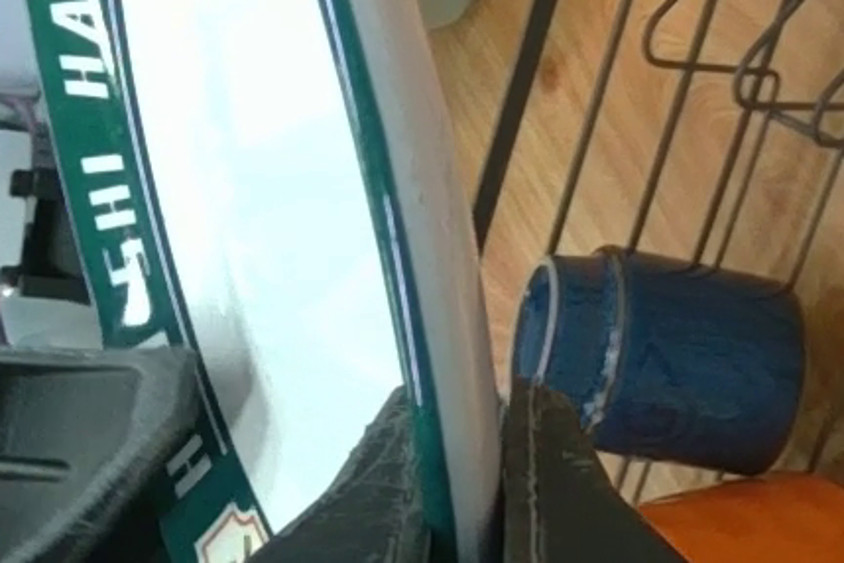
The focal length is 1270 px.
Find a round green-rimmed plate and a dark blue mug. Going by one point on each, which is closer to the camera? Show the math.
Round green-rimmed plate: pixel (227, 20), depth ≈ 18.1 cm
Dark blue mug: pixel (665, 339), depth ≈ 38.6 cm
Depths: 18.1 < 38.6
Closer to the camera: round green-rimmed plate
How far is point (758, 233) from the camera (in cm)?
45.2
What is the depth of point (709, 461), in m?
0.408
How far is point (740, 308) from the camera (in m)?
0.396
